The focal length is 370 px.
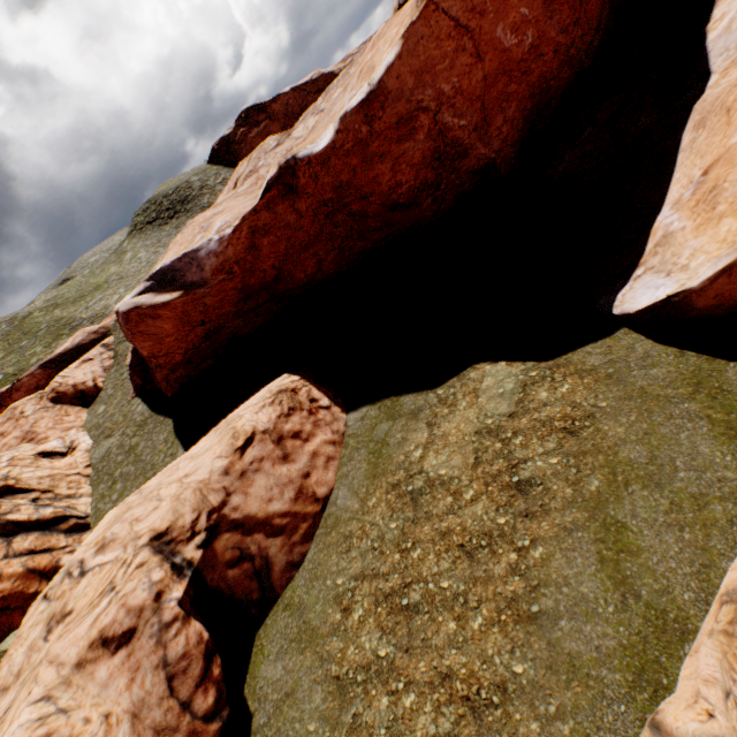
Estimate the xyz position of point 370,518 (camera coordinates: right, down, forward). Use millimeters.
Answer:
(53, 4617, 11320)

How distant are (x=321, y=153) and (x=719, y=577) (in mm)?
17556

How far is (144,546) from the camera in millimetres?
10805

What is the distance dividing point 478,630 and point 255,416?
9637 mm

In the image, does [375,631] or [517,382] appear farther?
[517,382]

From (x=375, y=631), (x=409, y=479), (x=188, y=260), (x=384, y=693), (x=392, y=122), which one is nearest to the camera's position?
(x=384, y=693)

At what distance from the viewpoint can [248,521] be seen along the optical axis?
37.9 ft

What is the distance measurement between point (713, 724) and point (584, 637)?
2.18 m

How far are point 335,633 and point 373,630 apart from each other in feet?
3.53

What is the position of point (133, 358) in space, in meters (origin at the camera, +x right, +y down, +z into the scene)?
(-14.18, -0.59, 22.19)

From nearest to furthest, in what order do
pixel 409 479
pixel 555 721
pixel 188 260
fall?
pixel 555 721 < pixel 409 479 < pixel 188 260

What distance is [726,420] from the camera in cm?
866

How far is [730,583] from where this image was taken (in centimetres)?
645

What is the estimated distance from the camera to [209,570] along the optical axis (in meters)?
10.8

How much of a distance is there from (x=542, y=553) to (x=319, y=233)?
1623 cm

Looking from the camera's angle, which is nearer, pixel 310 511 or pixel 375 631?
pixel 375 631

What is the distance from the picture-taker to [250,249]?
17.4m

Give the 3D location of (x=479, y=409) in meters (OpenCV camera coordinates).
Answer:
(3.59, 1.32, 11.91)

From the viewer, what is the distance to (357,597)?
392 inches

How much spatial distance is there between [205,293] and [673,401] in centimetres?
1854

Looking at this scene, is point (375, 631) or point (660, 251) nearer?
point (375, 631)

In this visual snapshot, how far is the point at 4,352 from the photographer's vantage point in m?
43.1

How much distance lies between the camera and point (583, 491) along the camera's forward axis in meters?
9.12
